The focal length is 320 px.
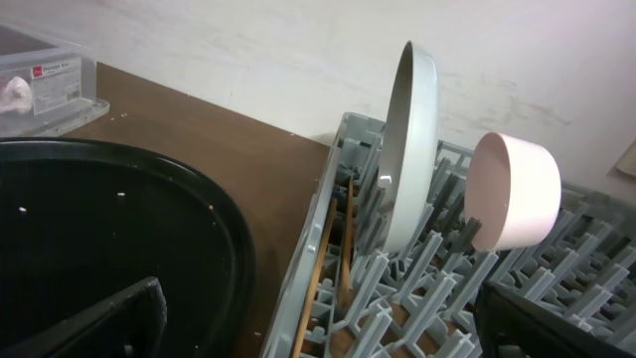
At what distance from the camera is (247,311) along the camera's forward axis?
0.896 ft

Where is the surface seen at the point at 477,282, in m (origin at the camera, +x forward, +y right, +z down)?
(0.306, 0.155, 0.100)

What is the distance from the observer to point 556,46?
1.564ft

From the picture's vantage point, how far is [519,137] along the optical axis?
1.775 feet

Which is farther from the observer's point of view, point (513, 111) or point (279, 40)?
point (279, 40)

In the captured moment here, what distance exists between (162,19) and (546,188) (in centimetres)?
68.3

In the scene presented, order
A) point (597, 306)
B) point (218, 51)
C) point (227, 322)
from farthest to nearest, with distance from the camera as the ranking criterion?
1. point (218, 51)
2. point (597, 306)
3. point (227, 322)

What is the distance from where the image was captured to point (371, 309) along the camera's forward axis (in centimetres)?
29.2

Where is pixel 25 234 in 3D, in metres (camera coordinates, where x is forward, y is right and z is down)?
(0.279, -0.254, 0.049)

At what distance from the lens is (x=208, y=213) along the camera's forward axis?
364 millimetres

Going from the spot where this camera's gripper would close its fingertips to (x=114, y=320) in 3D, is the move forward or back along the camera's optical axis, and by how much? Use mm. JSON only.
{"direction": "back", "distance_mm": 23}

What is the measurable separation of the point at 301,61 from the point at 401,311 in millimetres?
452

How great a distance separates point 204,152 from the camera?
1.608 ft

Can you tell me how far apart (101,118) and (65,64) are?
0.098m

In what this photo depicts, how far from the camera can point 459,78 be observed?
1.735 feet

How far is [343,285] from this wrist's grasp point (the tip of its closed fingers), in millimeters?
221

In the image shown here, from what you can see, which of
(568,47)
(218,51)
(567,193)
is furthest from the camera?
(218,51)

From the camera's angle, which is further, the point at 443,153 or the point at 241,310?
the point at 443,153

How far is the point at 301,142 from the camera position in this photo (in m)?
0.618

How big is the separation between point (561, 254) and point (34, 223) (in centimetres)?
61.3

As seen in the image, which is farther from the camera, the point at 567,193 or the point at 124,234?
the point at 567,193

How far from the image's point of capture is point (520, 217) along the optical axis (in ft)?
0.863

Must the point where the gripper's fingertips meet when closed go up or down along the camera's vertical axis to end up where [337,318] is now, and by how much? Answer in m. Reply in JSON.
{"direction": "down", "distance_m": 0.087}

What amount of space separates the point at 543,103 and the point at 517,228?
0.354 metres

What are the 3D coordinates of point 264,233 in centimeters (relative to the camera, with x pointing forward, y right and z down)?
(37.2, -5.8, 6.3)

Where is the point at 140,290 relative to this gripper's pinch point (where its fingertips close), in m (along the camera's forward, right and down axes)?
(-0.012, -0.045, -0.006)

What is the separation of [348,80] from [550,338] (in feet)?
1.812
